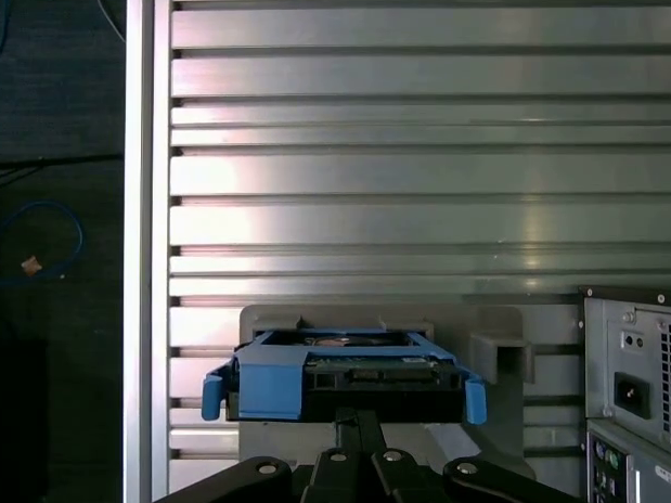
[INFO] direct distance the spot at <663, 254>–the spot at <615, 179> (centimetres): 7.0
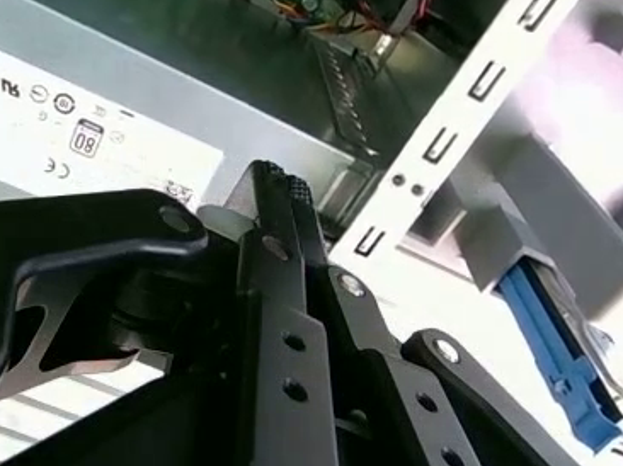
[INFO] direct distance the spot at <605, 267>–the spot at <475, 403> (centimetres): 20.2
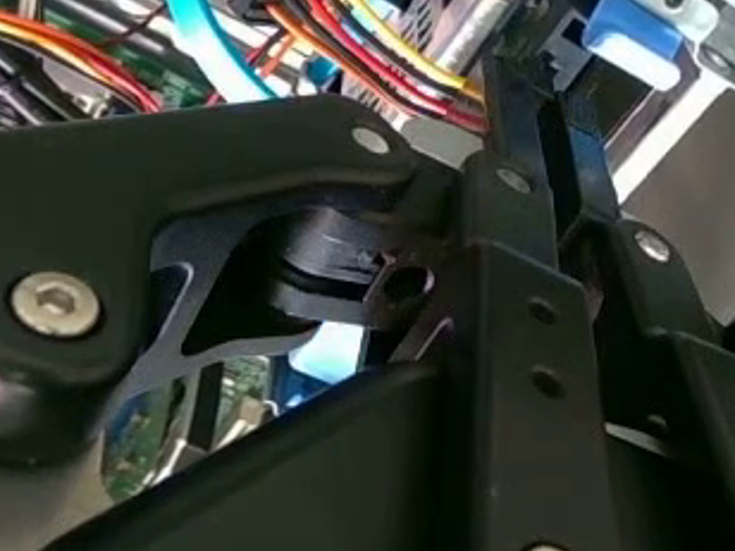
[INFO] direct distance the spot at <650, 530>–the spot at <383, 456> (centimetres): 2.5
